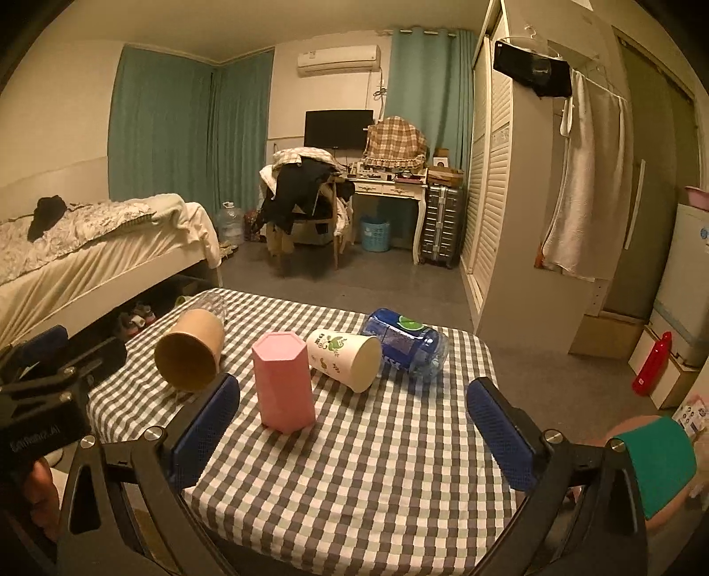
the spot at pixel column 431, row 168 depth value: 2143 millimetres.
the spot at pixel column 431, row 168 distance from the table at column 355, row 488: 2430 millimetres.
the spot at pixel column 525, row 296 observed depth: 1143 millimetres.
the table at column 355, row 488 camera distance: 206 millimetres.
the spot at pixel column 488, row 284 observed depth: 1186 millimetres.
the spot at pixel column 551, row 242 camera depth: 987 millimetres.
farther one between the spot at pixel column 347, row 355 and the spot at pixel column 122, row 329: The spot at pixel column 122, row 329.
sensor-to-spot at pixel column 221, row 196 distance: 3230 millimetres.
